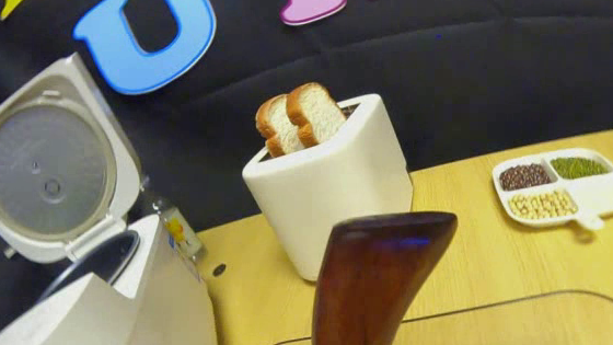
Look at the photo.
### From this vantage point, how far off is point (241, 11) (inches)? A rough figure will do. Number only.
23

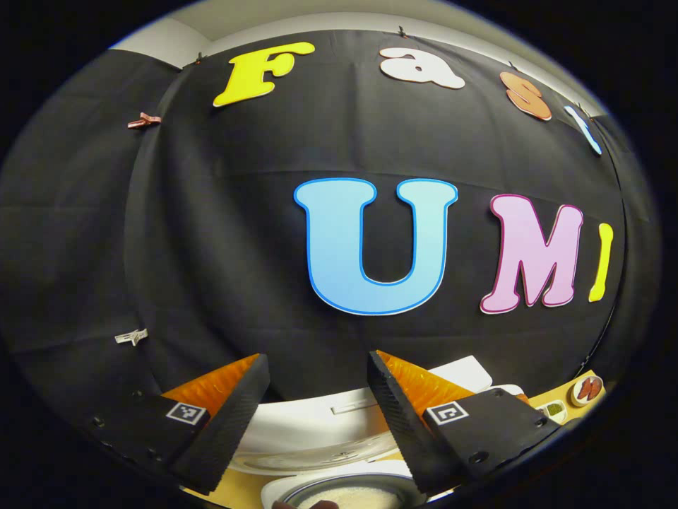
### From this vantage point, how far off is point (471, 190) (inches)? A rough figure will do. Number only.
15

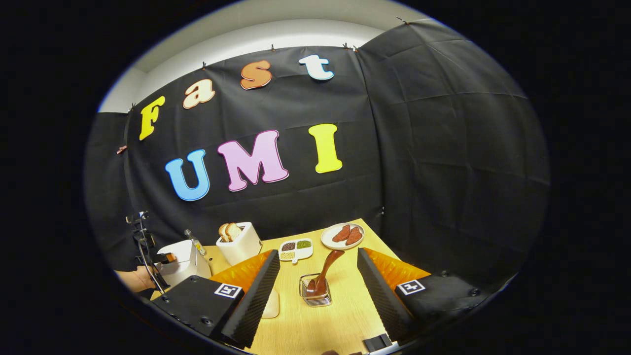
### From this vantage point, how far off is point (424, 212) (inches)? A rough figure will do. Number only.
28

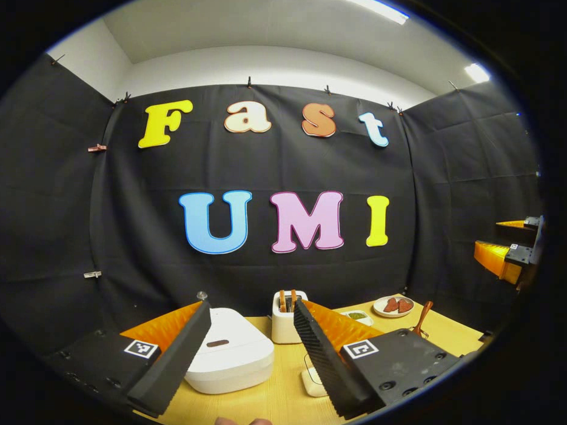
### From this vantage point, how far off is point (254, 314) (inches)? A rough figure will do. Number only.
32

